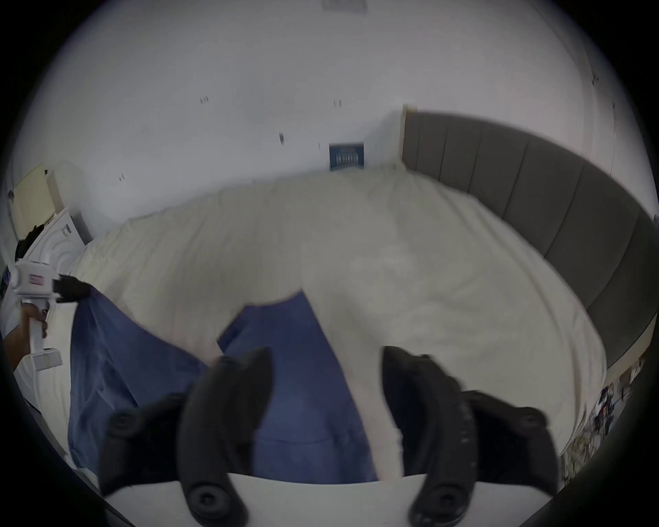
farther target (the surface at (354, 301), the surface at (378, 388)) - the surface at (354, 301)
depth to the surface at (321, 257) - 13.8 in
deeper object, the surface at (413, 126) vs the surface at (247, 237) - the surface at (413, 126)
estimated 3D distance, the surface at (321, 257) to the surface at (378, 388) - 9.2 in
d(the surface at (354, 301), the surface at (430, 261)) - 6.4 in
